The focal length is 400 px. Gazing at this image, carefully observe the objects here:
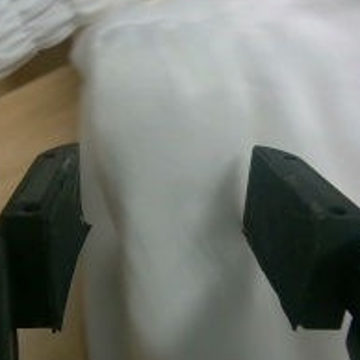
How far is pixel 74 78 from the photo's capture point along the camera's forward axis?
0.168 m

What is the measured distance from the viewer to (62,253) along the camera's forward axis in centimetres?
8.2

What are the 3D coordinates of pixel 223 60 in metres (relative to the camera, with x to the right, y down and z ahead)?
(0.018, -0.051, 0.172)

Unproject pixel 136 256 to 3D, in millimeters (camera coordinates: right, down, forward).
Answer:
(-13, 22, 117)

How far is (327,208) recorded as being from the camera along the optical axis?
7.7 centimetres

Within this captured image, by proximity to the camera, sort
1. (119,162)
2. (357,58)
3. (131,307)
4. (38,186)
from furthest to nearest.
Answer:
(357,58) > (119,162) > (131,307) > (38,186)

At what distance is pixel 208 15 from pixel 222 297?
0.127 meters

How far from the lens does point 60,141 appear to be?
152 mm

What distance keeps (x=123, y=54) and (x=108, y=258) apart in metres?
0.090

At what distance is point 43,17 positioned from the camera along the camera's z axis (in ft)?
0.531

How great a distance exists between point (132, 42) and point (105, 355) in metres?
0.124

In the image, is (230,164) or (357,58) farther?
(357,58)

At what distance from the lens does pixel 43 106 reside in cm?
16.0

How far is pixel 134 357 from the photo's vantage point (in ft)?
0.332

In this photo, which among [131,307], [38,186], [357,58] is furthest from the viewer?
[357,58]

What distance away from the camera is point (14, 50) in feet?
0.515

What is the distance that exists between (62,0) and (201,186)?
0.102 metres

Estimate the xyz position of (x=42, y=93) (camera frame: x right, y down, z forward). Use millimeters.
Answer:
(-58, -36, 162)

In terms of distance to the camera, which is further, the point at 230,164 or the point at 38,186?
the point at 230,164

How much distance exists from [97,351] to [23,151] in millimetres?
80

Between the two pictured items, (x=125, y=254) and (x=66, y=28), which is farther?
(x=66, y=28)

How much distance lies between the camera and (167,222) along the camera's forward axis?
5.01 inches

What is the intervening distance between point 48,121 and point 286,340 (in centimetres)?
11.3
